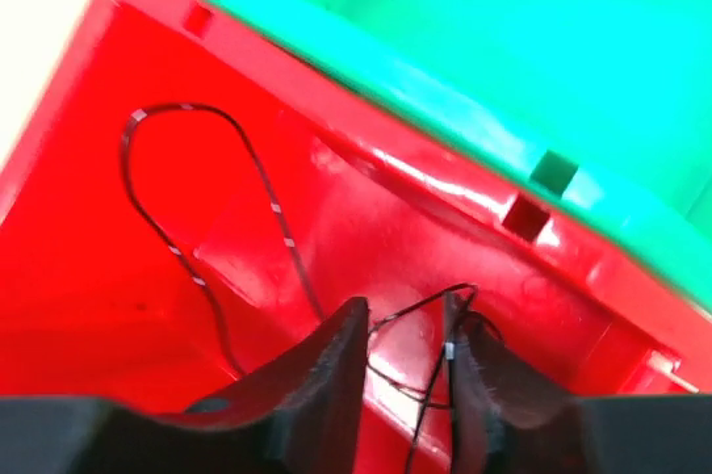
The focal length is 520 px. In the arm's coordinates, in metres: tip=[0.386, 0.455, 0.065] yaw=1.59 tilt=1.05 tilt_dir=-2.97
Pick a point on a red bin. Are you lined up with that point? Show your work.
Red bin: at (79, 289)
Going straight down, the gripper lands at: (432, 309)
Gap right in the picture ≈ -0.106 m
Gap up in the picture ≈ 0.007 m
Picture right, in the arm's axes = (cos(yaw), sin(yaw)) = (cos(1.59), sin(1.59)) = (-0.019, 1.000)
Picture up, in the arm's axes = (-sin(yaw), cos(yaw)) = (-1.000, -0.019)
Move = gap right × picture right + gap up × picture up = -0.106 × (-0.019, 1.000) + 0.007 × (-1.000, -0.019) = (-0.005, -0.106) m
Goal = tip + move = (0.386, 0.455) + (-0.005, -0.106) = (0.381, 0.349) m
Length of the move = √((-0.005)² + (-0.106)²) = 0.106 m
Lined up (within 0.02 m)? 0.106 ≥ 0.02, so no
